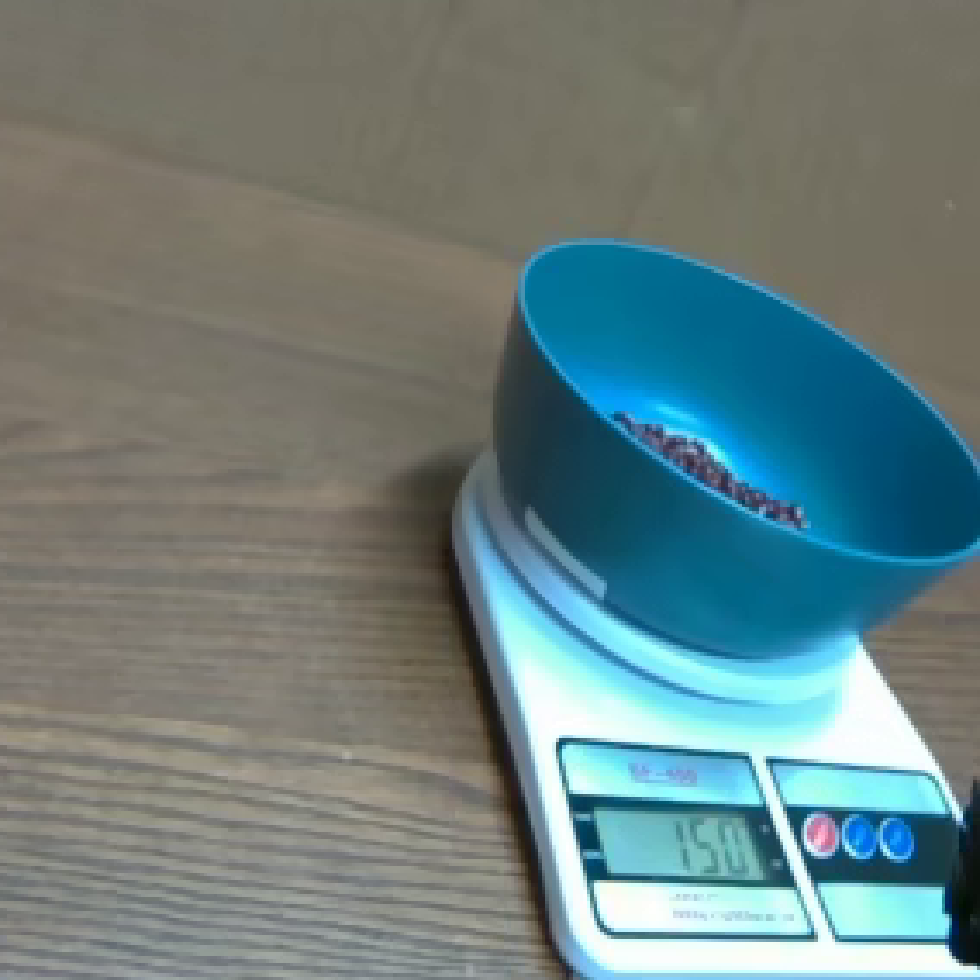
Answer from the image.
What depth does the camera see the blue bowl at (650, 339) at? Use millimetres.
Close to 436 millimetres.

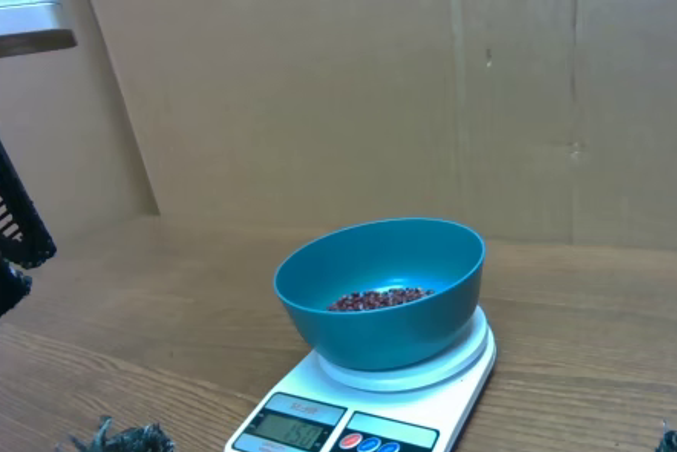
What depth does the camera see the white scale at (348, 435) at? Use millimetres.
Close to 340 millimetres.

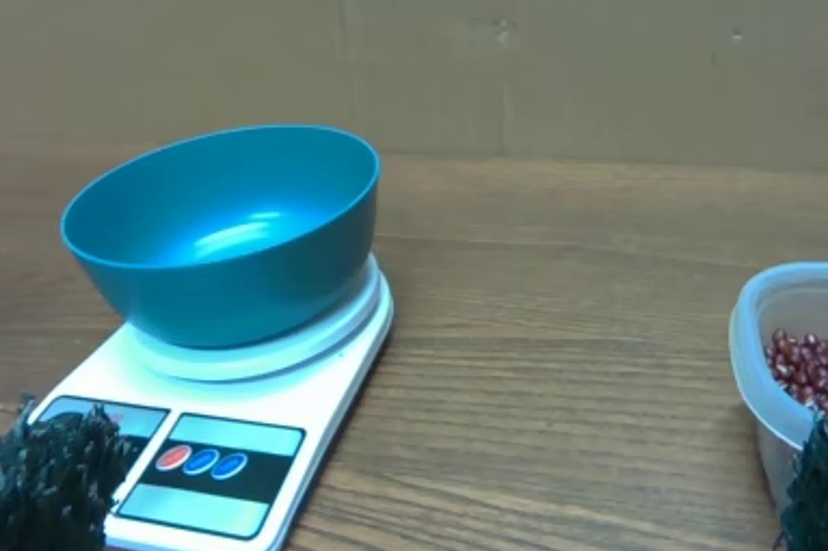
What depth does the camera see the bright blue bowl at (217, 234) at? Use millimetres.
Close to 450 millimetres.

